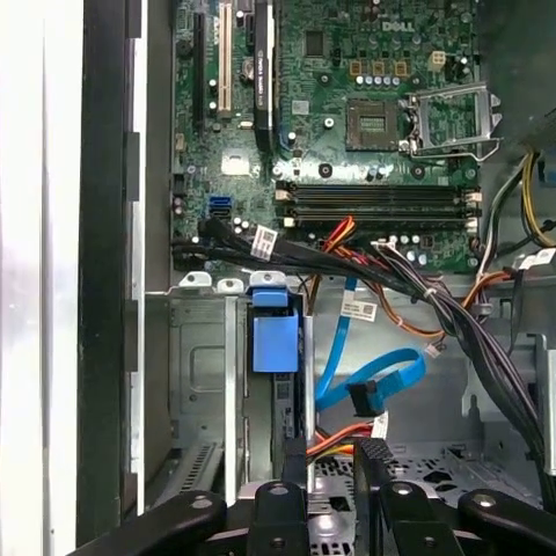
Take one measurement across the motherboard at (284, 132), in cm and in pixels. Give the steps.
Physical span ≈ 24.2 cm
Edge pixels: (174, 130), (489, 136)
Apparent span = √((489 − 174)² + (136 − 130)²) = 315 px
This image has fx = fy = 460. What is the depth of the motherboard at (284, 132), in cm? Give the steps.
Distance from the camera = focal length × physical span / apparent span = 460 × 24.2 / 315 = 35.3 cm
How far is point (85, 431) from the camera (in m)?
0.193
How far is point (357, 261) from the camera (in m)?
0.311
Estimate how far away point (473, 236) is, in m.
0.366
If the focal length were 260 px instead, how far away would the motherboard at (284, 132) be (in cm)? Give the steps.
Distance from the camera = focal length × physical span / apparent span = 260 × 24.2 / 315 = 20.0 cm
